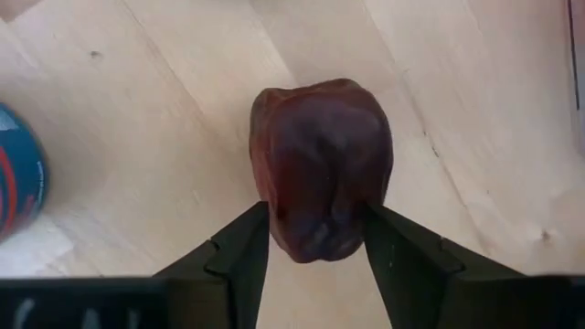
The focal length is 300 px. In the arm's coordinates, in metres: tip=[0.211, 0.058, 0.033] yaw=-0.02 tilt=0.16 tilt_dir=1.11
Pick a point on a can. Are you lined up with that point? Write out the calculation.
Can: at (23, 168)
Where the gripper would land: (318, 214)
Offset right in the image ≈ -0.122 m
Offset up in the image ≈ 0.013 m
Image right, in the arm's axes = (cos(yaw), sin(yaw)) = (cos(-0.02), sin(-0.02)) = (1.000, -0.020)
Image up, in the arm's axes = (-sin(yaw), cos(yaw)) = (0.020, 1.000)
Move = offset right × image right + offset up × image up = -0.122 × (1.000, -0.020) + 0.013 × (0.020, 1.000) = (-0.122, 0.015) m
Goal = tip + move = (0.211, 0.058) + (-0.122, 0.015) = (0.089, 0.073) m
Distance to move = √((-0.122)² + 0.015²) = 0.123 m
Lined up (within 0.02 m)? 0.123 ≥ 0.02, so no
